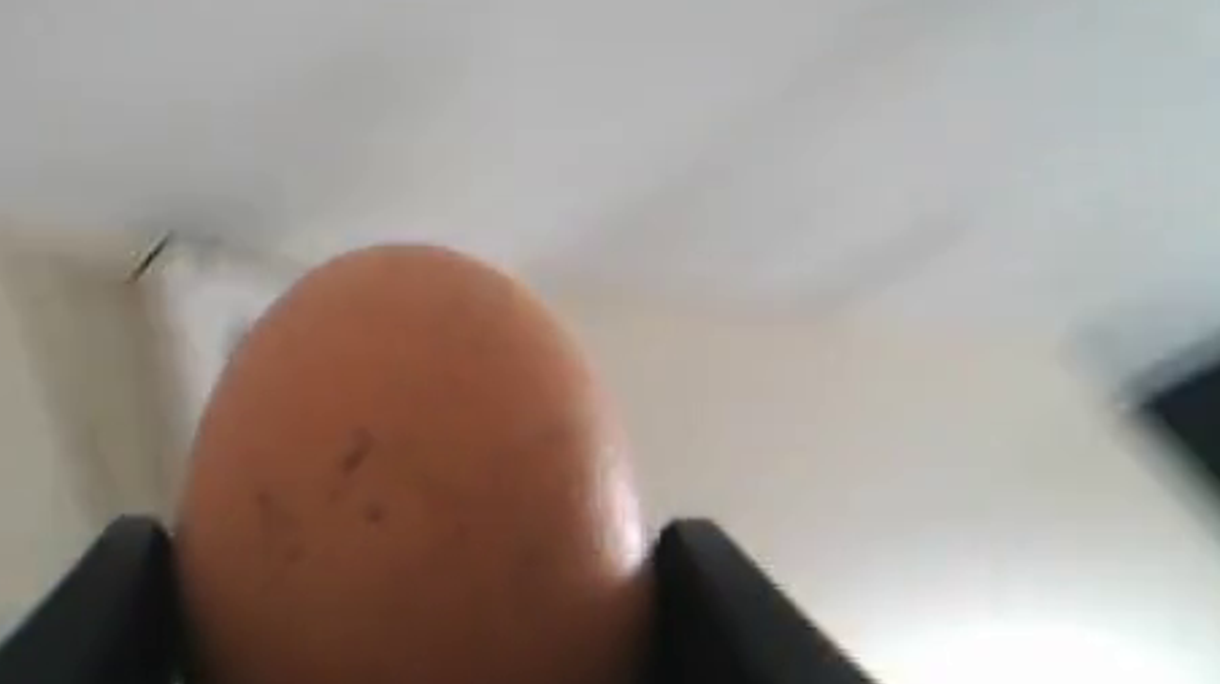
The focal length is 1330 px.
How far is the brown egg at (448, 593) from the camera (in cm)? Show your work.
Actual size ≈ 3.6 cm
Endpoints: (184, 607), (648, 583)
Apparent size = √((648 - 184)² + (607 - 583)²) = 465 px
Distance from the camera = focal length · actual size / apparent size = 1330 · 3.6 / 465 = 10.3 cm
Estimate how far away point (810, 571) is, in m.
0.752
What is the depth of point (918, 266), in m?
0.950
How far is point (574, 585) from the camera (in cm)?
9.9
